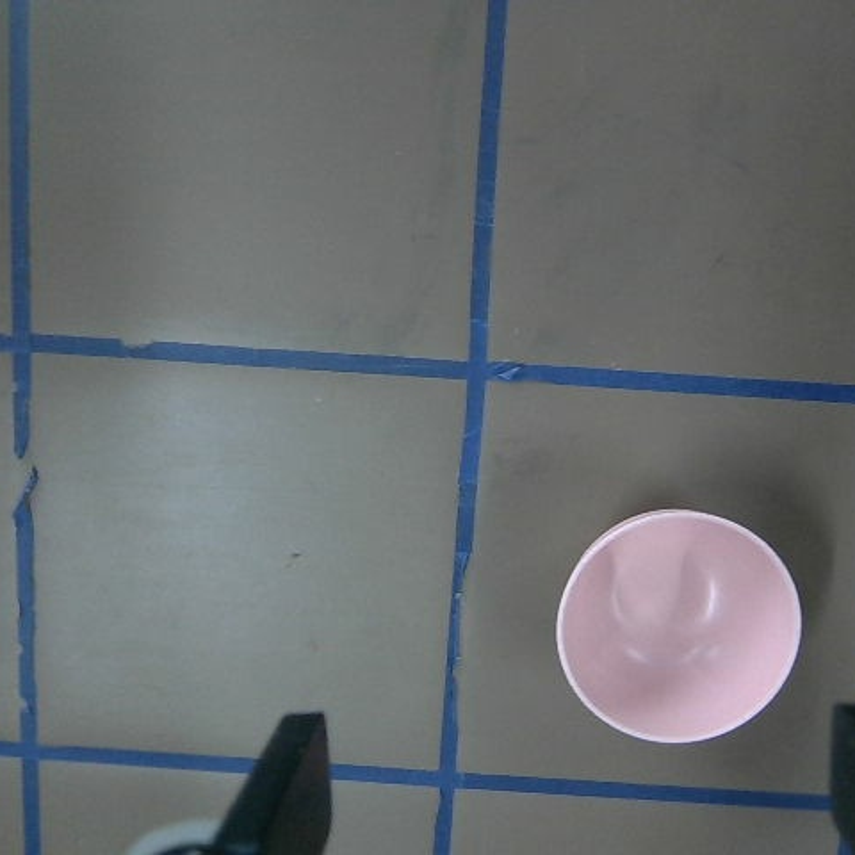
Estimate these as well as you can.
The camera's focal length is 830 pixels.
- the small pink bowl @ (677, 615) offset left or right (m): 0.08 right
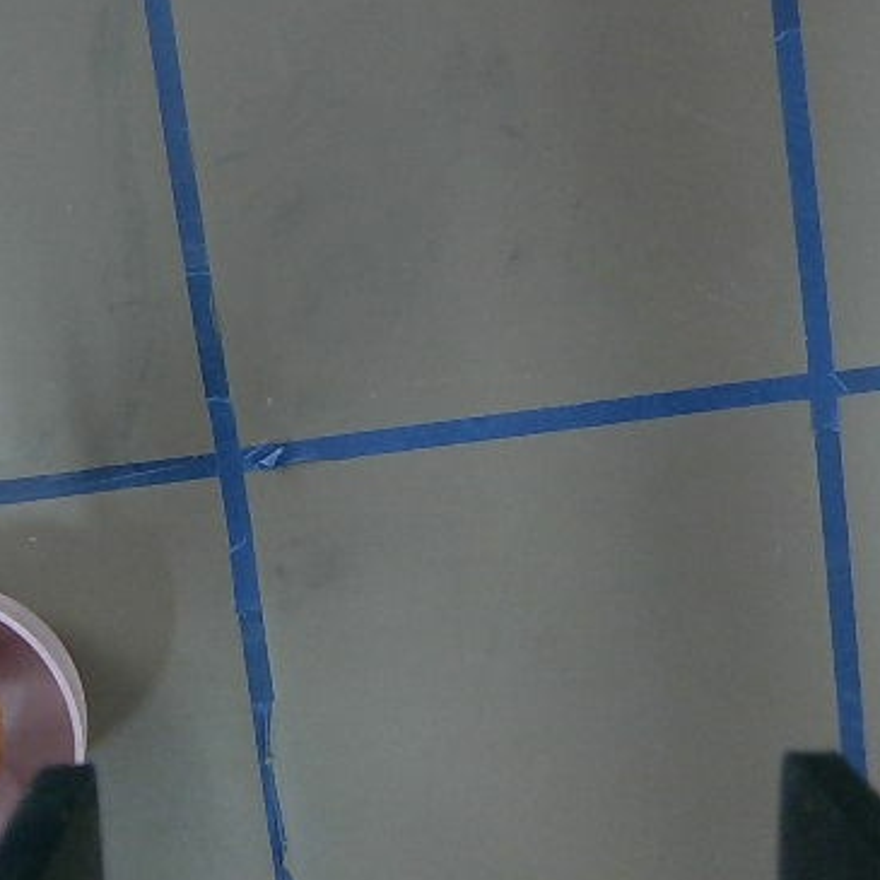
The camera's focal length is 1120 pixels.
- the small pink bowl @ (42, 697) offset left or right (m): 0.13 left
